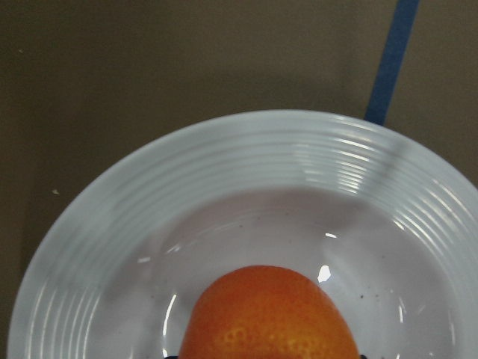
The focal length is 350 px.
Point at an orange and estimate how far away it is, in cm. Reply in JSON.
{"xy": [261, 312], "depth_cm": 11.6}
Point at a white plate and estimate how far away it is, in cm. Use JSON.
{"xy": [334, 198], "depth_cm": 13.9}
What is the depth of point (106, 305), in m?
0.141
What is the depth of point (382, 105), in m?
0.163
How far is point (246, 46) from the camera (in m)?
0.155
